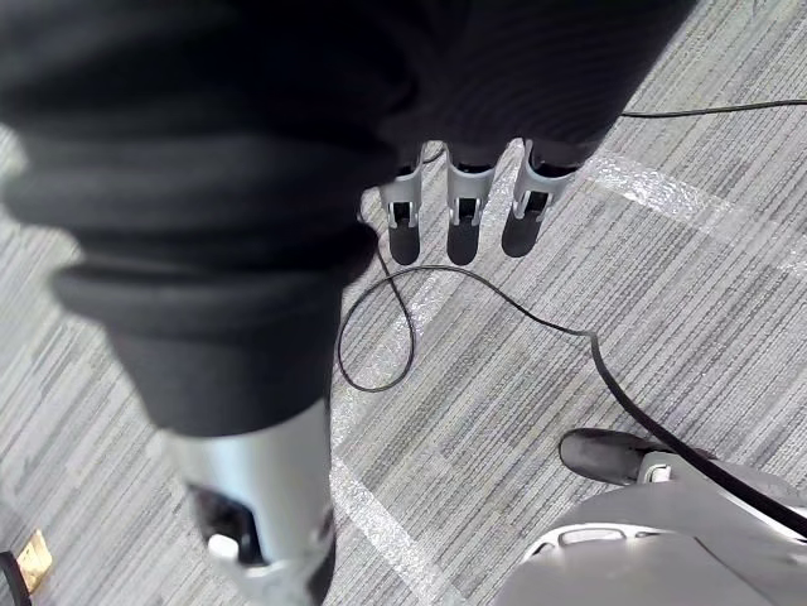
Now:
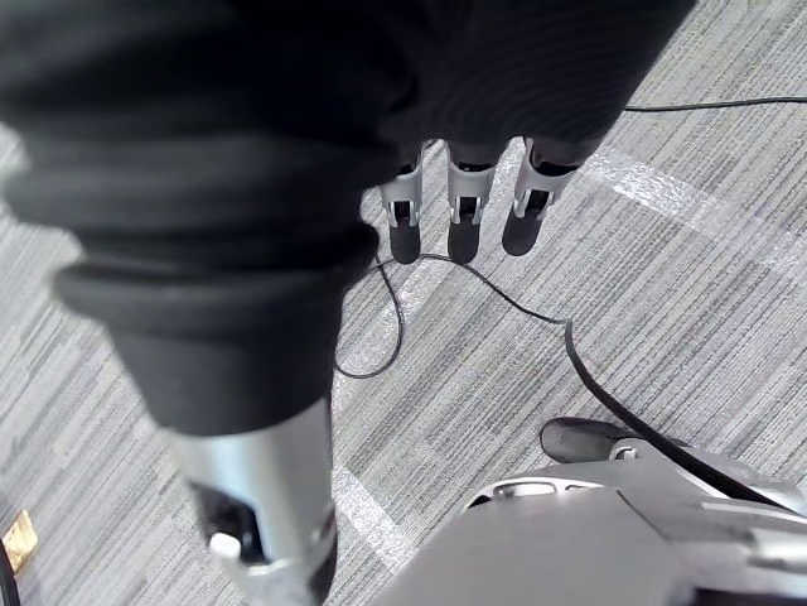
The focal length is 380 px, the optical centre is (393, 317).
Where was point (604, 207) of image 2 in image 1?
[616, 214]
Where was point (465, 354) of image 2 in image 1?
[479, 365]
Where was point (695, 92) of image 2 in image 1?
[704, 97]
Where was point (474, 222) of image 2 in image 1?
on the gripper
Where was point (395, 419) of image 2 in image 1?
[409, 433]
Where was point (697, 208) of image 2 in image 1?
[711, 213]
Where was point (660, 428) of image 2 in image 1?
[682, 438]
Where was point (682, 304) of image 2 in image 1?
[700, 311]
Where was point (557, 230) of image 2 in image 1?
[569, 238]
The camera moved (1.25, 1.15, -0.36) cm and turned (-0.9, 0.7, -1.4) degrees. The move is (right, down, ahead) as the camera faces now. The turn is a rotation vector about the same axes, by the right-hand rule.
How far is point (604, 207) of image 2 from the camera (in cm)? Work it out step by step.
Match in image 1: (616, 214)
Lens distortion: small
With the camera's turn undone = (616, 214) rotated by (0.9, -0.7, 1.4) degrees = (613, 214)
Parallax in x = 613 - 604 = 9 px, too small to triangulate
Estimated depth: about 60.1 cm
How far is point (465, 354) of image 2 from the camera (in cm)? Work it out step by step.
Match in image 1: (479, 365)
Lens distortion: small
With the camera's turn undone = (479, 365) rotated by (0.9, -0.7, 1.4) degrees = (473, 361)
Parallax in x = 473 - 465 = 8 px, too small to triangulate
Estimated depth: about 62.7 cm
